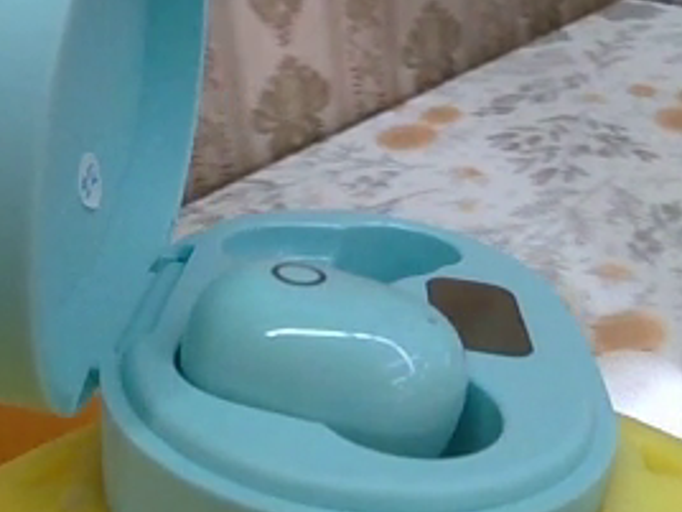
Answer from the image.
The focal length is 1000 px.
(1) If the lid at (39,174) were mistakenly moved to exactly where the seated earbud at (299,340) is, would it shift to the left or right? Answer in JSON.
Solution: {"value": "right"}
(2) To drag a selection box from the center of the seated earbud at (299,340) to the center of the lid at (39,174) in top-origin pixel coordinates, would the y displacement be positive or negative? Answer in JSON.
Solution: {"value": "negative"}
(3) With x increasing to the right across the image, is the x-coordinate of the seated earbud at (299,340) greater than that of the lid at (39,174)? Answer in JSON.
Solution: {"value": "yes"}
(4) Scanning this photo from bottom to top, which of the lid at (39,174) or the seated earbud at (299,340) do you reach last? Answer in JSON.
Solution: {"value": "the lid"}
